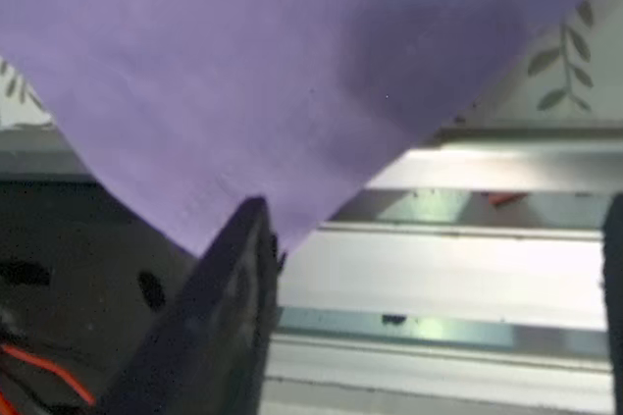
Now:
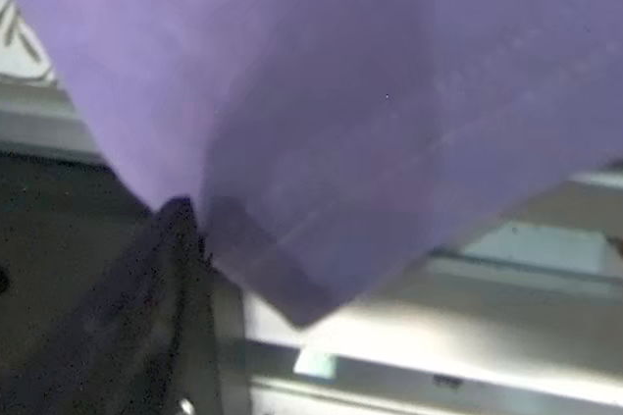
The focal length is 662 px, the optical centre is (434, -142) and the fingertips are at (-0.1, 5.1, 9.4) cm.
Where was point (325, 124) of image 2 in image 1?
[245, 132]
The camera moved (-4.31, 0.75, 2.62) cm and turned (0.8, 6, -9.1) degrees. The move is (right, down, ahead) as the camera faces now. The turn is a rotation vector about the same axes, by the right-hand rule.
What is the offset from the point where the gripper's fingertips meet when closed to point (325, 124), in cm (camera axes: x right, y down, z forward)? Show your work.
Match in image 1: (245, 132)
Lens distortion: small
Corrected for the turn = (245, 132) rotated by (-0.8, -6, 9.1) degrees = (122, 114)
Shift in x = 122 - 325 = -203 px
Pixels from centre = 122 - 434 = -312 px
Depth = (focal length * move right - pixels from centre * move ahead) / shift = (662 * (-4.31) - (-312) * 2.62) / (-203) = (-2853.22 - (-817.44)) / (-203) = -2035.78 / (-203) = 10.0 cm
Right of the camera ≈ -1.6 cm
Down from the camera ≈ 3.8 cm
From the fingertips = (right, down, depth) - fingertips = (-1.6, 3.8, 10.0) - (-0.1, 5.1, 9.4) = (-1.5, -1.3, 0.6) cm
Between the fingers? maybe
